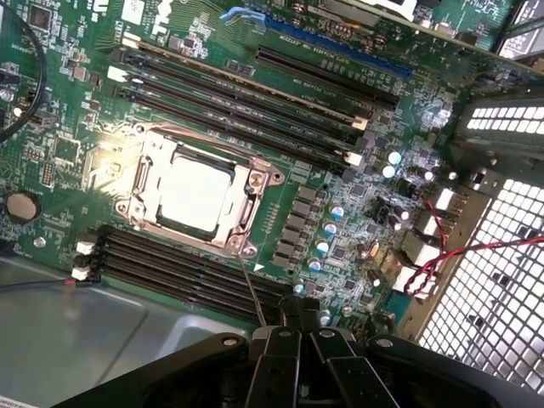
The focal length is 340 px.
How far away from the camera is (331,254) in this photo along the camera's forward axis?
23.6 cm

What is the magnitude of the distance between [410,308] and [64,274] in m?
0.25

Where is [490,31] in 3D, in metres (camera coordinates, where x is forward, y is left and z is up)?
(0.195, -0.129, 0.104)

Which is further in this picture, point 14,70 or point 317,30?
point 14,70

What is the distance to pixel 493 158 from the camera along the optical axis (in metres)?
0.19

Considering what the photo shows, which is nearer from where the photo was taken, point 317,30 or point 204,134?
point 317,30

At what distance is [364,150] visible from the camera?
8.49 inches

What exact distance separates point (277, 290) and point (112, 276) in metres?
0.12

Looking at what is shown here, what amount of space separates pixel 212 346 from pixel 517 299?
13.8 centimetres

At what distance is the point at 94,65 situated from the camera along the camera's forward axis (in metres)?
0.21

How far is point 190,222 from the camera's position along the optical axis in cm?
22.5

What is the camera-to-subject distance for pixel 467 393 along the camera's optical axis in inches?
3.05

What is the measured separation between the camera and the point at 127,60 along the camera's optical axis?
19.2cm

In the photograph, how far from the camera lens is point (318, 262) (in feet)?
0.76

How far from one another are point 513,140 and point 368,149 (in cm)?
7.9

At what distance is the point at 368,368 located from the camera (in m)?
0.08

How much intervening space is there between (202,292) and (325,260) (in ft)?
0.30

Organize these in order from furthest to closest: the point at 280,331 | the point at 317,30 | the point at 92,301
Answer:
the point at 92,301, the point at 317,30, the point at 280,331

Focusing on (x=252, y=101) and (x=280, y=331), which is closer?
(x=280, y=331)

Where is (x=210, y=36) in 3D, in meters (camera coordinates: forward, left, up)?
(0.201, 0.037, 0.104)

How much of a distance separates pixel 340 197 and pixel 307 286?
2.73 inches

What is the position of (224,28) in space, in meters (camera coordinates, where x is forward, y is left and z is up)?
(0.200, 0.028, 0.108)

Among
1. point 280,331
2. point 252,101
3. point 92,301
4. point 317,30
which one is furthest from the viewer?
point 92,301
